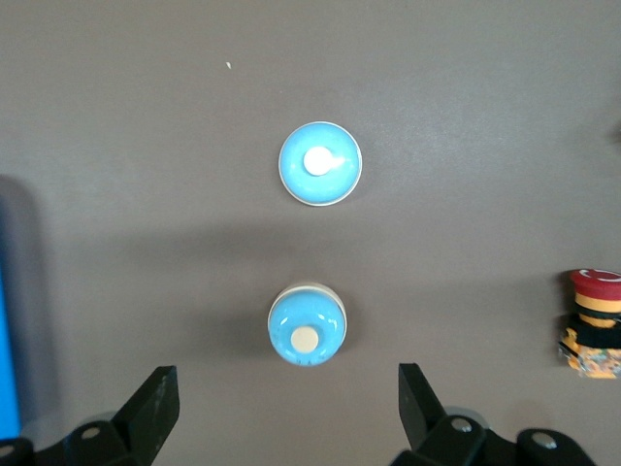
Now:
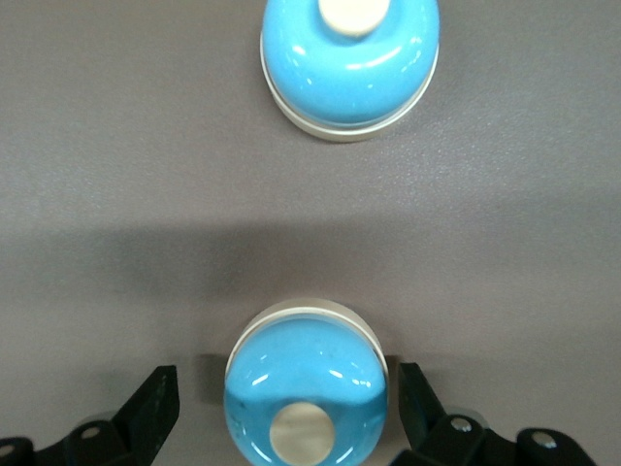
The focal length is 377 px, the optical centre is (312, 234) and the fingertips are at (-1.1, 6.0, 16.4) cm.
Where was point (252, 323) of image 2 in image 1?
[279, 296]
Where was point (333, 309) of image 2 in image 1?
[319, 287]
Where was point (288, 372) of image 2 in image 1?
[297, 315]
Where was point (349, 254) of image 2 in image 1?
[326, 259]
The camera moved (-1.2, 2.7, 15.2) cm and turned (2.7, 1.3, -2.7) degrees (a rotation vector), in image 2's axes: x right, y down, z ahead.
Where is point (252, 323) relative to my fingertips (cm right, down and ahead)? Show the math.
Match in image 1: (279, 296)
Lens distortion: small
Without the rotation = (279, 296) rotated by (-2.7, -1.3, 2.7) degrees = (267, 313)
Shift in x = 267 - 252 = 15 px
Pixels from centre = 267 - 312 = -45 px
Depth = (focal length × move right - pixels from centre × move ahead) / shift = (377 × (-1.2) - (-45) × 15.2) / 15 = (-452.4 - (-684)) / 15 = 231.6 / 15 = 15.4 cm
Right of the camera = (x - centre x) × depth / focal length = (252 - 312) × 15.4 / 377 = -2.5 cm
Down from the camera = (y - centre y) × depth / focal length = (323 - 234) × 15.4 / 377 = 3.6 cm
Offset = (right, down, depth) - fingertips = (-2.5, 3.6, 15.4) - (-1.1, 6.0, 16.4) = (-1.4, -2.4, -1.0) cm
Would closing now pinch that exact spot? no
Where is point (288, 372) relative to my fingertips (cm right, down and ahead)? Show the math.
Match in image 1: (297, 315)
Lens distortion: small
Without the rotation = (297, 315) rotated by (-2.7, -1.3, 2.7) degrees = (284, 333)
Shift in y = 333 - 372 = -39 px
Pixels from centre = 333 - 234 = 99 px
Depth = (focal length × move down - pixels from centre × move ahead) / shift = (377 × 2.7 - 99 × 15.2) / (-39) = (1017.9 - 1504.8) / (-39) = -486.9 / (-39) = 12.5 cm
Right of the camera = (x - centre x) × depth / focal length = (288 - 312) × 12.5 / 377 = -0.8 cm
Down from the camera = (y - centre y) × depth / focal length = (372 - 234) × 12.5 / 377 = 4.6 cm
Offset = (right, down, depth) - fingertips = (-0.8, 4.6, 12.5) - (-1.1, 6.0, 16.4) = (0.3, -1.4, -3.9) cm
Would closing now pinch that exact spot? no
